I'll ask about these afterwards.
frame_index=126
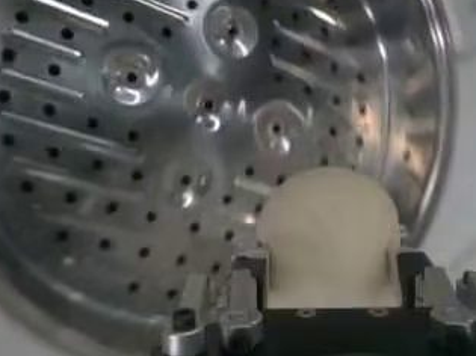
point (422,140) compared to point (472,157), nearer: point (422,140)
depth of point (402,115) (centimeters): 36.3
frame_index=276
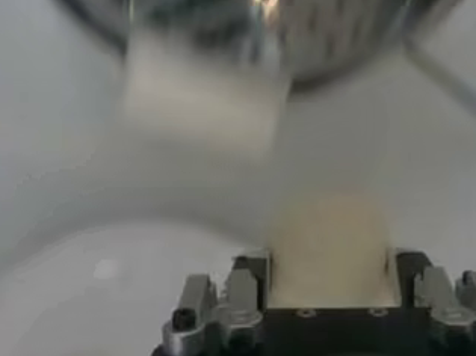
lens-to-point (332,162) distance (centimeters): 45.9
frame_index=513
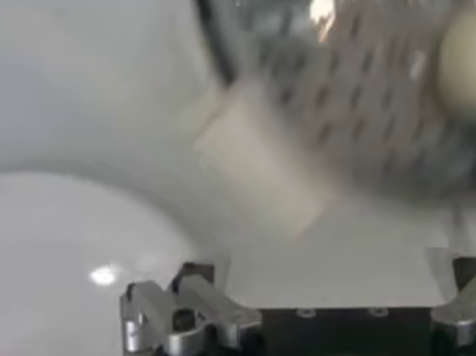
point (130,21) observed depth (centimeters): 41.6
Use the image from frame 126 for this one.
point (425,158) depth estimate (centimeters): 34.8
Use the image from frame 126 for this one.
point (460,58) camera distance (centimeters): 58.7
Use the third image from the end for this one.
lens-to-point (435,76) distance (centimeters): 33.8
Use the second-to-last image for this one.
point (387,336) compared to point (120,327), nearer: point (387,336)
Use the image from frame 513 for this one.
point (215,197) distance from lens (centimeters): 46.0
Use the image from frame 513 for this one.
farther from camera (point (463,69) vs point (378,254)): point (378,254)
